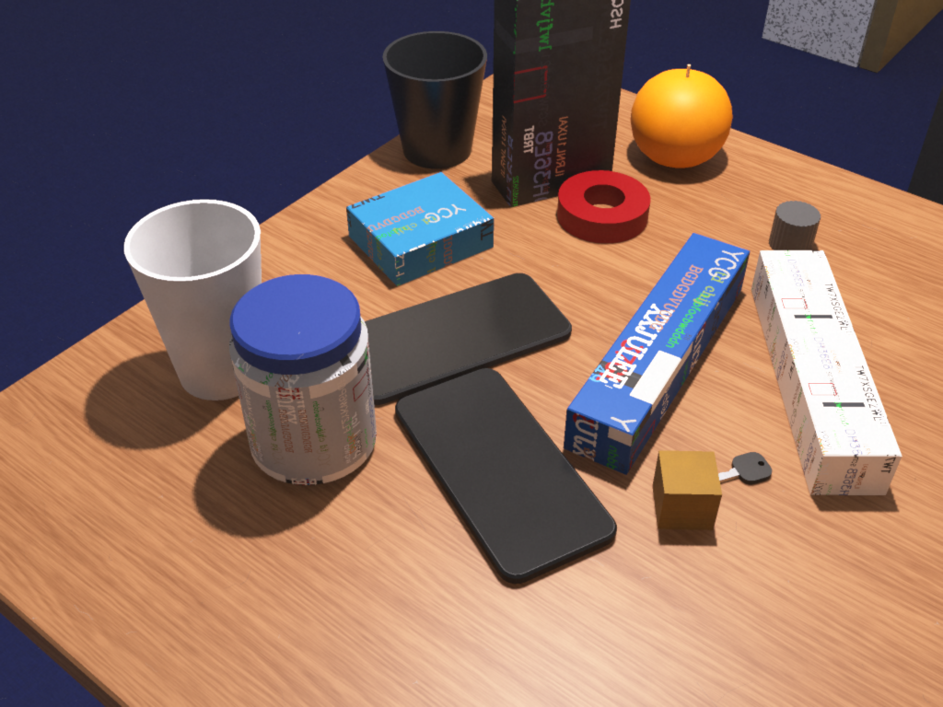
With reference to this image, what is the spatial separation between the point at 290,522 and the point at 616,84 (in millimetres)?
415

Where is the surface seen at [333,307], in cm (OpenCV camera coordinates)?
(-7.7, -2.6, 59.3)

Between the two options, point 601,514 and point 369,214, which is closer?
point 601,514

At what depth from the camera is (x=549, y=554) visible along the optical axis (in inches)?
23.30

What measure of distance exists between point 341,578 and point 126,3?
2.773 metres

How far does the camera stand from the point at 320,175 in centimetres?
235.1

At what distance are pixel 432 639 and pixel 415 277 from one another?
0.300 m

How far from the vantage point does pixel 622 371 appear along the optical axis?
0.657 m

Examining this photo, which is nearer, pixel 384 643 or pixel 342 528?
pixel 384 643

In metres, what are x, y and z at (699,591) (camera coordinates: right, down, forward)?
(0.125, 0.130, 0.584)

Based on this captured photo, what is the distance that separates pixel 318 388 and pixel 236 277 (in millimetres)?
94

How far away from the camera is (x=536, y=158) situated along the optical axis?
32.39 inches

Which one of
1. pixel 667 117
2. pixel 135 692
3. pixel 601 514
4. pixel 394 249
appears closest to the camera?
pixel 135 692

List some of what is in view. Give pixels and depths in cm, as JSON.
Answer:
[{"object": "box", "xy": [655, 353], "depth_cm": 66.9}, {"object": "block", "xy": [686, 490], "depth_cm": 59.5}]

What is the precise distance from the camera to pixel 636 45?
2.792 m

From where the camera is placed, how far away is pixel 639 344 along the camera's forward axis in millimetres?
675

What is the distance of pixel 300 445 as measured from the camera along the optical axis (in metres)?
0.607

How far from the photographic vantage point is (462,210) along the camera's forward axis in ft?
2.607
